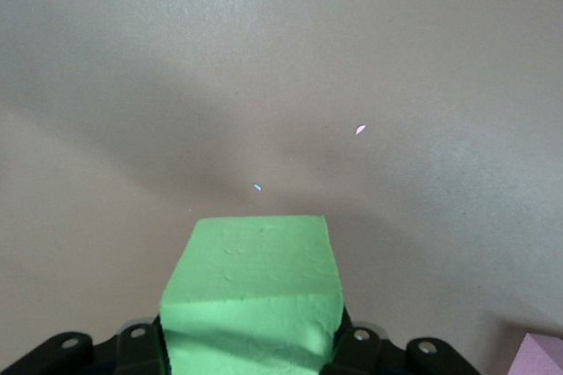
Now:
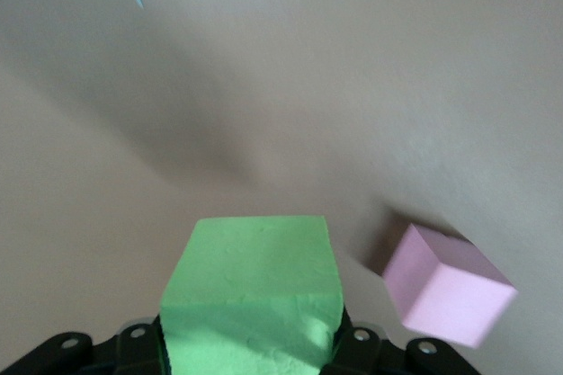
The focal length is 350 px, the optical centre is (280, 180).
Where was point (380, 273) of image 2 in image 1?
out of view
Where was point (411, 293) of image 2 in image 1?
out of view
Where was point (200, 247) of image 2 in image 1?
moved
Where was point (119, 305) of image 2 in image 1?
out of view
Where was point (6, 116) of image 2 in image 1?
[150, 291]
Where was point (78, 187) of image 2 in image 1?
hidden
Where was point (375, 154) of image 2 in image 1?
[482, 278]
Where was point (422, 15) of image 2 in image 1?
[512, 161]
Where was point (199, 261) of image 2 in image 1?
moved
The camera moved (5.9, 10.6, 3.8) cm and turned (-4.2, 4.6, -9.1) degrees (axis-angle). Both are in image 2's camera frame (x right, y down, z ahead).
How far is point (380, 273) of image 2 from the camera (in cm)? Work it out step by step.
Same point in image 1: out of view, so can't triangulate
Depth ≈ 31.4 cm
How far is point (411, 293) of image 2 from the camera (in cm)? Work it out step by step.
Same point in image 1: out of view, so can't triangulate
Depth ≈ 26.4 cm
